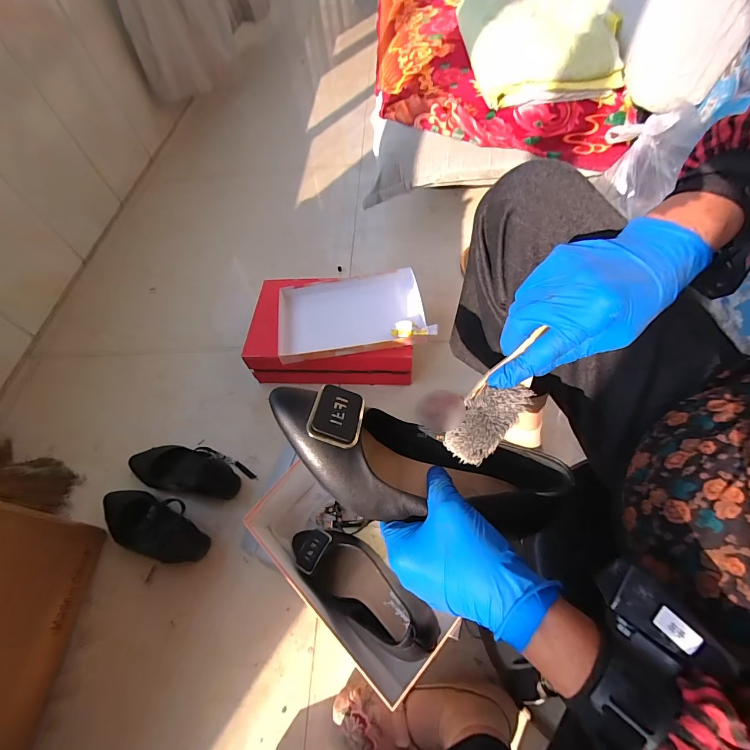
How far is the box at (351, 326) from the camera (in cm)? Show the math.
Edge pixels: (249, 326), (435, 326)
True span ≈ 41.0 cm
Apparent span = 435 - 249 = 186 px
Focal length ≈ 380 px
Distance from the camera = focal length × true span / apparent span = 380 × 41.0 / 186 = 83.8 cm
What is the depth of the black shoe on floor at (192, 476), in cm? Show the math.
Edge pixels: (129, 459), (255, 478)
True span ≈ 24.5 cm
Apparent span = √((255 - 129)² + (478 - 459)²) = 127 px
Distance from the camera = focal length × true span / apparent span = 380 × 24.5 / 127 = 73.3 cm
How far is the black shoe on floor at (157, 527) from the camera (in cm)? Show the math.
Edge pixels: (103, 513), (211, 541)
True span ≈ 20.2 cm
Apparent span = √((211 - 103)² + (541 - 513)²) = 112 px
Distance from the camera = focal length × true span / apparent span = 380 × 20.2 / 112 = 68.5 cm
